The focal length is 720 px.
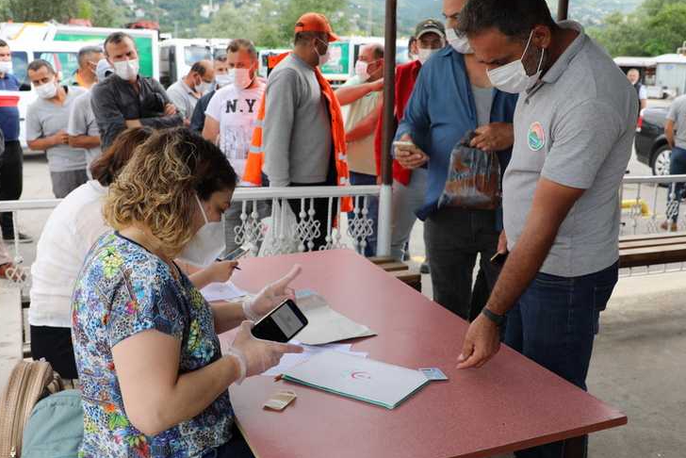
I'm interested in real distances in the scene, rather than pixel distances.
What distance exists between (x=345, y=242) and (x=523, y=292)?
9.21 ft

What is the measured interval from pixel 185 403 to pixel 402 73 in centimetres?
322

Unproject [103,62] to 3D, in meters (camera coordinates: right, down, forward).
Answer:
(-1.61, -1.12, 4.96)

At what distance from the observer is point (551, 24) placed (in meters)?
2.00

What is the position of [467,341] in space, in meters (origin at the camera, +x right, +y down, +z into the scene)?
(0.34, 0.30, 1.93)

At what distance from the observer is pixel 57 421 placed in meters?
1.82

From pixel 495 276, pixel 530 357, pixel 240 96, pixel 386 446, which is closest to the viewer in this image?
pixel 386 446

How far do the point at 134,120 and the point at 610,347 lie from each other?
10.8 feet

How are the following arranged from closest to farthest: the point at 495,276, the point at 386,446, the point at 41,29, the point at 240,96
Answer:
the point at 386,446 < the point at 495,276 < the point at 240,96 < the point at 41,29

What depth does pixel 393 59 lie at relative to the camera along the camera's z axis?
394 centimetres

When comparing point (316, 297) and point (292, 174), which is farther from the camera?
point (292, 174)

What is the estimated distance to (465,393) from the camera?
1754mm

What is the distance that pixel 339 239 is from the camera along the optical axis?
4.34m

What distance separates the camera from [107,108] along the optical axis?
15.5 feet

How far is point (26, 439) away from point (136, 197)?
0.73 metres

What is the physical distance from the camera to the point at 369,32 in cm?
4558

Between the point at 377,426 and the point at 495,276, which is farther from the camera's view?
the point at 495,276

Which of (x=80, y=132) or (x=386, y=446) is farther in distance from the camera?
(x=80, y=132)

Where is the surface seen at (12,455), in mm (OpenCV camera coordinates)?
(-852, 586, 1904)

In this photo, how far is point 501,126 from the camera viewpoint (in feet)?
8.90

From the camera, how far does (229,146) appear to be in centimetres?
498

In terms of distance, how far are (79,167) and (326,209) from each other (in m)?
2.34

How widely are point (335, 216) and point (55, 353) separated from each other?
7.43 ft
